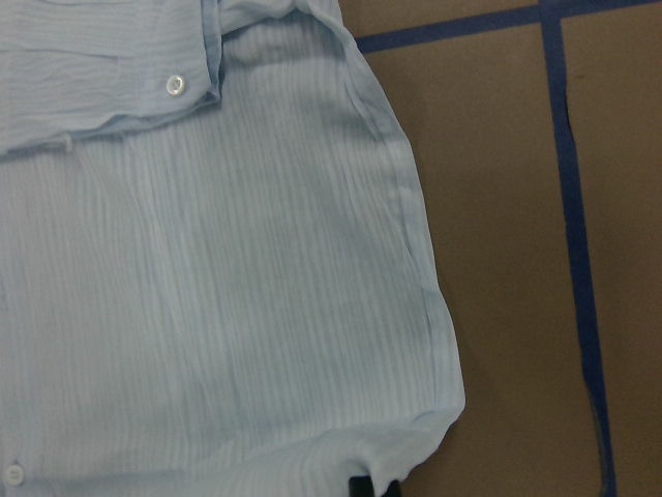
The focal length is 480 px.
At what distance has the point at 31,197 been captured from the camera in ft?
1.005

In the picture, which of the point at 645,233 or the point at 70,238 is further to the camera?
the point at 70,238

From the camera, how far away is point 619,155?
0.246 metres

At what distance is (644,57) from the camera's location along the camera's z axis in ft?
0.808

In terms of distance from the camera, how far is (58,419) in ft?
0.962

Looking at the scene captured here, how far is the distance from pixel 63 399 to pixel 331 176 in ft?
0.702

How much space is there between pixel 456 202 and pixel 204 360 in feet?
0.558

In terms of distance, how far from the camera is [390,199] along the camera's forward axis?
0.863ft

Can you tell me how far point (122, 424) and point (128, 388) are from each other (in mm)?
21

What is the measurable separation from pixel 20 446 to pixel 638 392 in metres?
0.357

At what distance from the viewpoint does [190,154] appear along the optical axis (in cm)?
28.8

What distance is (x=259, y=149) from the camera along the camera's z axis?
280 millimetres

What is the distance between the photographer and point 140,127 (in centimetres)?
29.3

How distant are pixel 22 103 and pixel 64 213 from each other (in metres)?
0.079

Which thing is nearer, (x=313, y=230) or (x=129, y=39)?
(x=313, y=230)

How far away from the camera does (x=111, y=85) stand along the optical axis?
11.61 inches

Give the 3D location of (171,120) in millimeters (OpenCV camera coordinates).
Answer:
(-98, -77, 290)

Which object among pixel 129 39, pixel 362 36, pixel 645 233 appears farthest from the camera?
pixel 129 39

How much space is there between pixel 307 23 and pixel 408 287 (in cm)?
16.0

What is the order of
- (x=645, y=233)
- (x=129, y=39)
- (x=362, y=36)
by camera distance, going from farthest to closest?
1. (x=129, y=39)
2. (x=362, y=36)
3. (x=645, y=233)

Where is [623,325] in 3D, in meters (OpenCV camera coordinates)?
(0.147, 0.040, 0.242)

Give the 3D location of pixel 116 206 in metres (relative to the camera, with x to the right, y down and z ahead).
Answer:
(-0.133, -0.025, 0.294)
